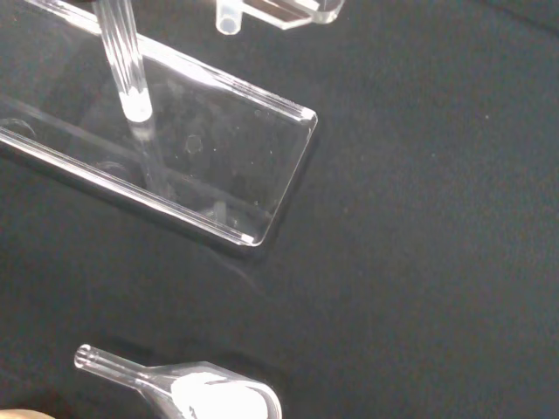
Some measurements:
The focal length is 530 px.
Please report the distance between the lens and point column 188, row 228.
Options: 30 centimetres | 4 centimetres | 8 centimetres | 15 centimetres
30 centimetres
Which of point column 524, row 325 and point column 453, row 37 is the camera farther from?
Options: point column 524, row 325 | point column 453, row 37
point column 453, row 37
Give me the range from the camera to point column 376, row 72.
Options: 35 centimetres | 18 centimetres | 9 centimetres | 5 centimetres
35 centimetres
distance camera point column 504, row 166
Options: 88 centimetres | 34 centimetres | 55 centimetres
34 centimetres
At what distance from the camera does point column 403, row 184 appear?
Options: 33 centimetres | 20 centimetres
33 centimetres
